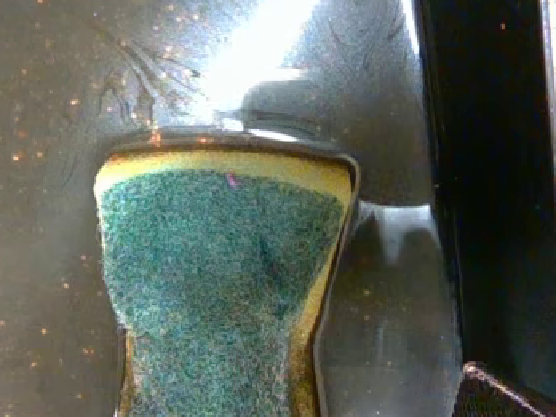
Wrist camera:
If I want the fingers aimed exactly at the sponge, how do I shift them without going forward? Use a full sentence.
Along its own axes, the gripper should go toward the sponge by 0.004m to the right and 0.025m up.
I'd like the distance from the camera to the sponge. Use a full sentence.
Seen from the camera, the sponge lies at a depth of 0.103m.
